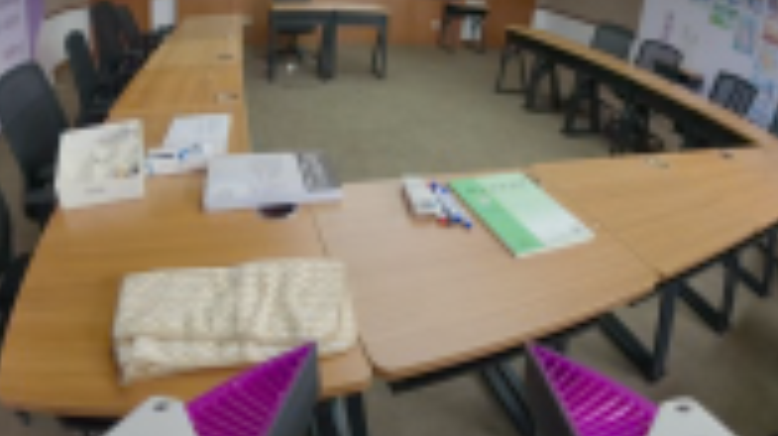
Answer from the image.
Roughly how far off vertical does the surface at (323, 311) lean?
87 degrees
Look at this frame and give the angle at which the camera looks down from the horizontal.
33 degrees
